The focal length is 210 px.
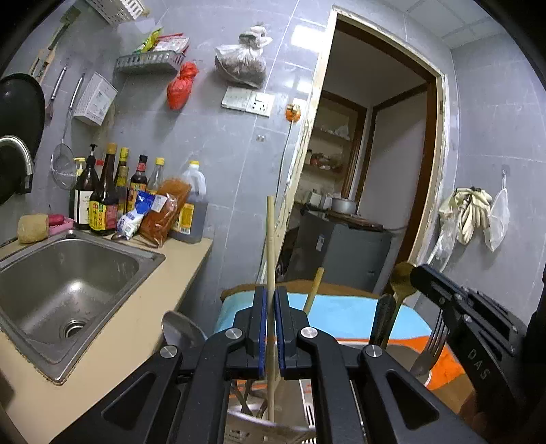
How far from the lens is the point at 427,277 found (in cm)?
12.5

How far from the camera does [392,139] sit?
1.368 meters

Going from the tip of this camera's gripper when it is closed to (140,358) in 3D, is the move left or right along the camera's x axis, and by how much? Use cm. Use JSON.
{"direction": "left", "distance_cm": 15.9}

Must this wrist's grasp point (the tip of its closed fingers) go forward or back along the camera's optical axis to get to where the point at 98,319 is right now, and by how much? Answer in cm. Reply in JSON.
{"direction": "forward", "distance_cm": 8.0}

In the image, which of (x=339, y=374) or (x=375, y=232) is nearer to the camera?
(x=339, y=374)

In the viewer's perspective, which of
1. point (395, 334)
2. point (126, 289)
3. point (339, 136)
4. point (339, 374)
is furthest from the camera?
point (339, 136)

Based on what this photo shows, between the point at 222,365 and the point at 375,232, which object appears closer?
the point at 222,365

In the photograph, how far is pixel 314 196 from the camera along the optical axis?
1.951 meters

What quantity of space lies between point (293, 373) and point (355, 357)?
25 millimetres

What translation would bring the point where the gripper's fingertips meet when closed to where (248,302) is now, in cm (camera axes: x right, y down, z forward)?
(-4.0, 8.8, 26.0)

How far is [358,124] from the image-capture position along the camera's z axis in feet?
5.899

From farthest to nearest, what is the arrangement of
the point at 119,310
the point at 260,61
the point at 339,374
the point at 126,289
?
the point at 260,61 > the point at 126,289 > the point at 119,310 > the point at 339,374

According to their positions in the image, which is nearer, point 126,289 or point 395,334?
point 126,289

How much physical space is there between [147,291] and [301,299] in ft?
1.030

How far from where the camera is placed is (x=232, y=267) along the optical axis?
0.760 m

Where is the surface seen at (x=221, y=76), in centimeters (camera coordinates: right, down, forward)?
(-17.1, -57.5, 57.1)

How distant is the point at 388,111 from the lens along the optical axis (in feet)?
4.668

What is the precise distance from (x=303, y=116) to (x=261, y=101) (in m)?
0.155

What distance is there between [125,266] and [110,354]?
321 millimetres

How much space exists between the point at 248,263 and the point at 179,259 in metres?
0.308

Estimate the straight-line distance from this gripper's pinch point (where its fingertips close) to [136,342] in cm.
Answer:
22.1

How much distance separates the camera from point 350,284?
1271 millimetres

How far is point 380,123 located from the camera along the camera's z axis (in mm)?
1567

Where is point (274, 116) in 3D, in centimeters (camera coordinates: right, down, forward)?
(1.5, -41.4, 63.5)

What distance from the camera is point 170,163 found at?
0.639 m

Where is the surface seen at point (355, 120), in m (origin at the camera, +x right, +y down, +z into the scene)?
(0.902, -1.243, 1.830)

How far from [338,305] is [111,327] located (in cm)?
44.3
